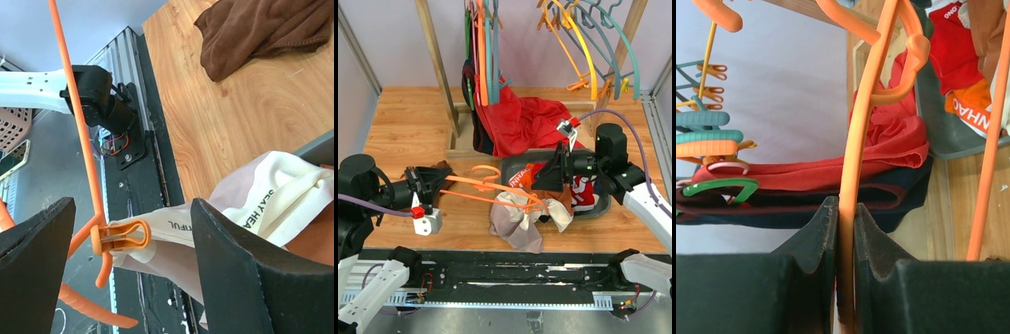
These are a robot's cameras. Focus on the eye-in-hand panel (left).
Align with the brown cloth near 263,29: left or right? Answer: right
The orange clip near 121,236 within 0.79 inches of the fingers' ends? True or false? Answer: False.
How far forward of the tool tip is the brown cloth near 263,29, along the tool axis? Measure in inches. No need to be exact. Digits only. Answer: 13
